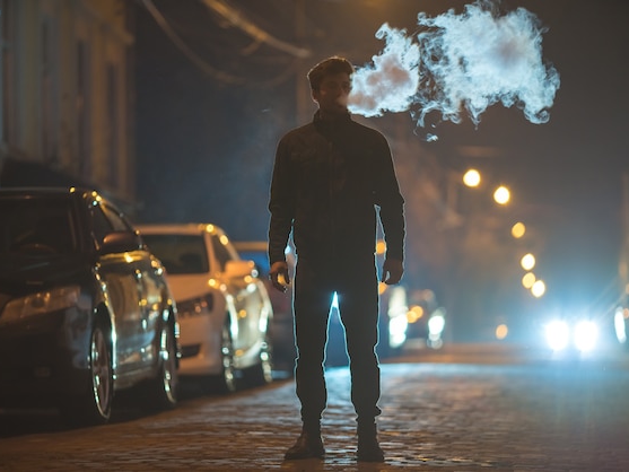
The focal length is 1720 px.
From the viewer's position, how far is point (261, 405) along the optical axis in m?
13.9

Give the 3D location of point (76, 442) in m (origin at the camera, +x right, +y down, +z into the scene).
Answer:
(-1.45, 1.26, 10.46)

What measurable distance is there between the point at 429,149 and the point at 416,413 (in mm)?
60449

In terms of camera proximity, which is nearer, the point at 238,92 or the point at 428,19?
the point at 428,19

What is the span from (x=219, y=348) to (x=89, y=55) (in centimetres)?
1815

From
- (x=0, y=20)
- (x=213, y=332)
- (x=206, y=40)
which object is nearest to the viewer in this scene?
(x=213, y=332)

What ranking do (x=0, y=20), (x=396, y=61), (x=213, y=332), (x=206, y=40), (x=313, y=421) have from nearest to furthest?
(x=313, y=421) → (x=396, y=61) → (x=213, y=332) → (x=0, y=20) → (x=206, y=40)

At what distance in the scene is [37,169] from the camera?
26.9 metres

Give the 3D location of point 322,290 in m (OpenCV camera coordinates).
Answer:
(0.04, 0.29, 9.23)

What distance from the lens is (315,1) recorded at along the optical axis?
3553 cm

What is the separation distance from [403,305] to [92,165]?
21.8 feet

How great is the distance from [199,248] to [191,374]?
5.75ft

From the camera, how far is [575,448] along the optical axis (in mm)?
10042

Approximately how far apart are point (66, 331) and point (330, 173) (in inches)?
113

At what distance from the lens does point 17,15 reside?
27.9 meters

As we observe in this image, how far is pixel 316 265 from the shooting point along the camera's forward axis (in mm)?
9211

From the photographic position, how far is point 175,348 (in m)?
14.5

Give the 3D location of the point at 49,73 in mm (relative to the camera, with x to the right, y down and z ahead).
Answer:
(-4659, -2845, 30139)

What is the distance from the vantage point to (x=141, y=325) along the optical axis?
13277 millimetres

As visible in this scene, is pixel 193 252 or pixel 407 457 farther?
pixel 193 252

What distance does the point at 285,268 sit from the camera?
30.6 ft

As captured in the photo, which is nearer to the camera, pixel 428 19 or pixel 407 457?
pixel 407 457

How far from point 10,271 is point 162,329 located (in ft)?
8.81
